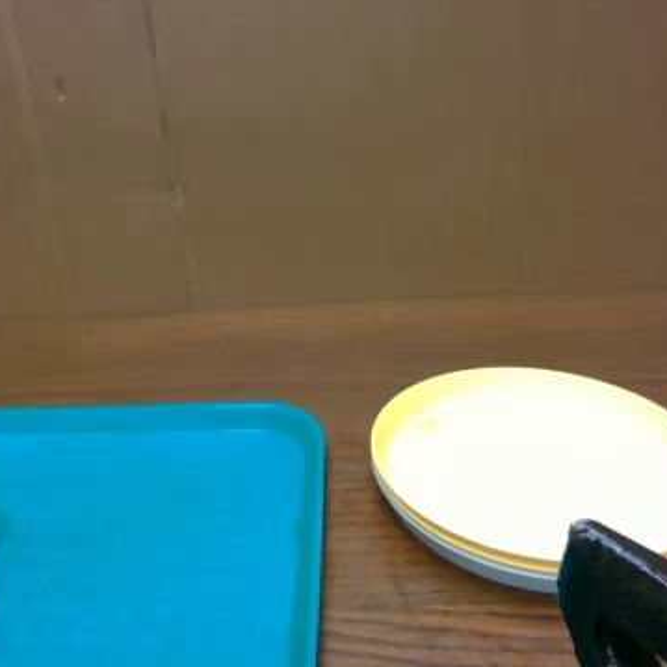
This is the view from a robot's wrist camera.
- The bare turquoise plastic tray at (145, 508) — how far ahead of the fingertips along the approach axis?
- 22.3 cm.
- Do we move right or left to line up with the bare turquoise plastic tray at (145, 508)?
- Pretty sure it's left.
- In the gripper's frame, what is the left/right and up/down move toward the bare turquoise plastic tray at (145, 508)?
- Move the gripper 7.9 cm to the left and 18.5 cm down.
